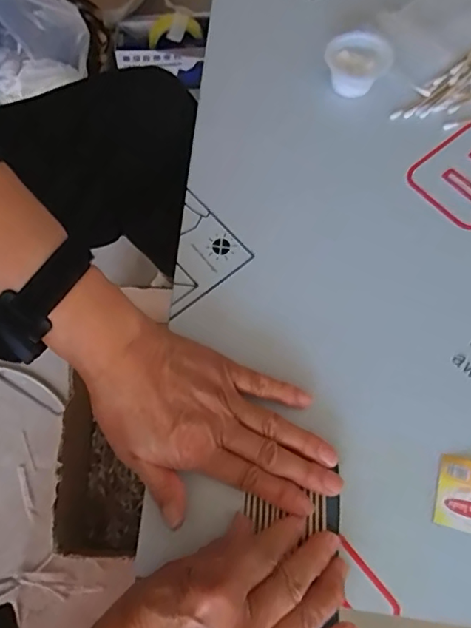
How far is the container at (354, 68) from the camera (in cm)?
44.8
